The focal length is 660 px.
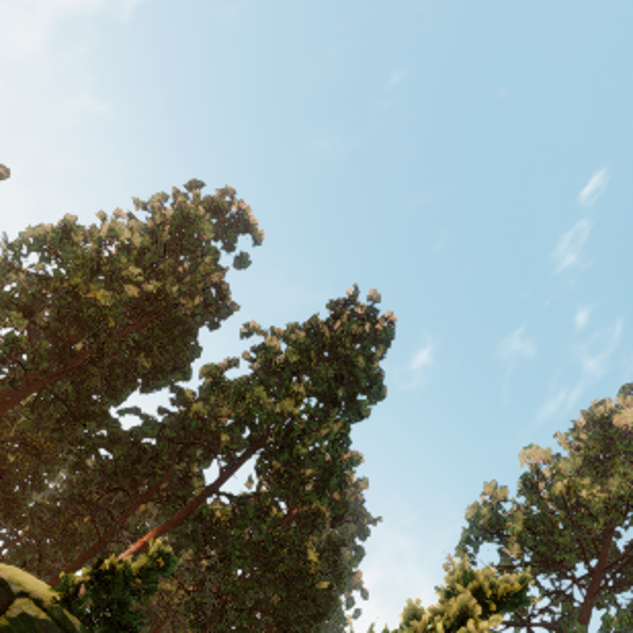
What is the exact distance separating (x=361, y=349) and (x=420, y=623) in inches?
1074

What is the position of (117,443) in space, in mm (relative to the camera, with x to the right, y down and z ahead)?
(-13583, 8935, 44340)

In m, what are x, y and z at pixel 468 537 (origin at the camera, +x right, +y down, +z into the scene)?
(12.65, 18.54, 52.12)

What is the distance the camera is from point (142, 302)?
152 feet

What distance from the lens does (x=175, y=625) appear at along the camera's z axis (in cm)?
5943

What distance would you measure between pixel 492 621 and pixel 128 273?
3559 centimetres

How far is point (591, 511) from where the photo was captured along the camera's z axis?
44.2 meters

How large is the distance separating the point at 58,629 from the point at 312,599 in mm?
30004

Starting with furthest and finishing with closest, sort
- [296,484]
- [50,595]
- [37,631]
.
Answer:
[296,484], [50,595], [37,631]

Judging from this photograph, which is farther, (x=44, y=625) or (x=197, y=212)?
(x=197, y=212)

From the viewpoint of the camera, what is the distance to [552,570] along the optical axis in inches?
1992

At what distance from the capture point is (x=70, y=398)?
134ft

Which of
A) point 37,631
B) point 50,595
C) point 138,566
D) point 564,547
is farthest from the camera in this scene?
point 564,547

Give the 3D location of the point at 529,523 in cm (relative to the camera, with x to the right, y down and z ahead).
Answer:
(1717, 1678, 5048)

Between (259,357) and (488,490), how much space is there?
25573mm

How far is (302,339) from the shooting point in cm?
3875

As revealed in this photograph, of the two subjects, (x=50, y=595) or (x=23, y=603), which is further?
(x=50, y=595)

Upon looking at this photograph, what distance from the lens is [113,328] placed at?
154 ft

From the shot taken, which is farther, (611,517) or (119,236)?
(611,517)

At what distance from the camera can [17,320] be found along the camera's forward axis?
3815cm

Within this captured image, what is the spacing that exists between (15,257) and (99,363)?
8829 millimetres

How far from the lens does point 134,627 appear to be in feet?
58.8

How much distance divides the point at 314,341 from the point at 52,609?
25.8 meters
